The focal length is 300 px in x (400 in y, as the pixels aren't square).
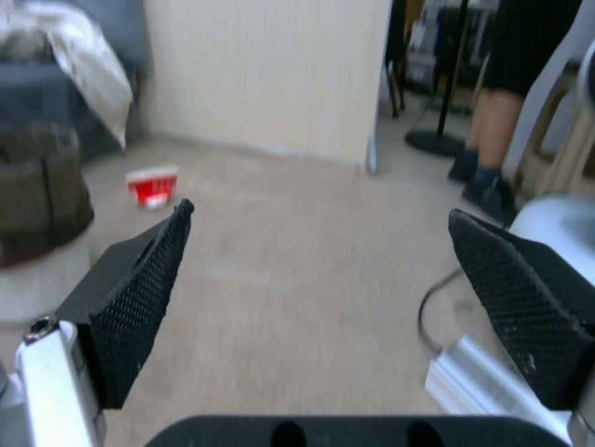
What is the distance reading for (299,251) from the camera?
86.8 centimetres

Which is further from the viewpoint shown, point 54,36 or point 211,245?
point 54,36

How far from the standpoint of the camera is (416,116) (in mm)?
2484

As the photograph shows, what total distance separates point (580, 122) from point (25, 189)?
1516 mm

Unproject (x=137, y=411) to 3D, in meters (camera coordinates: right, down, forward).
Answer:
(-0.256, 0.225, 0.480)

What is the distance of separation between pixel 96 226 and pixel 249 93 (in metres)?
0.811

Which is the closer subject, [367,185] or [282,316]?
[282,316]

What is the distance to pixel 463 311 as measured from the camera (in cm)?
72.5

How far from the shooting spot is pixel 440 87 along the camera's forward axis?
3512mm

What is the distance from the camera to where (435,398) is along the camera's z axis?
532 mm

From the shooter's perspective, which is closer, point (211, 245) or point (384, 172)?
point (211, 245)

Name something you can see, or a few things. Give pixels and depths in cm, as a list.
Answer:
- trash can [41, 218]: 55.6 cm
- cup [151, 184]: 98.0 cm

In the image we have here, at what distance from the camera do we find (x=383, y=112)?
2.505 meters

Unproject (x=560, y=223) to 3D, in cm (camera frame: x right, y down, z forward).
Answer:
(51.1, -0.1, 58.4)

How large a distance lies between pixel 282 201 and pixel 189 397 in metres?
0.668

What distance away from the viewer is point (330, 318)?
0.674m

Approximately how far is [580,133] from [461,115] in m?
1.857

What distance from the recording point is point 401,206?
1.148 metres
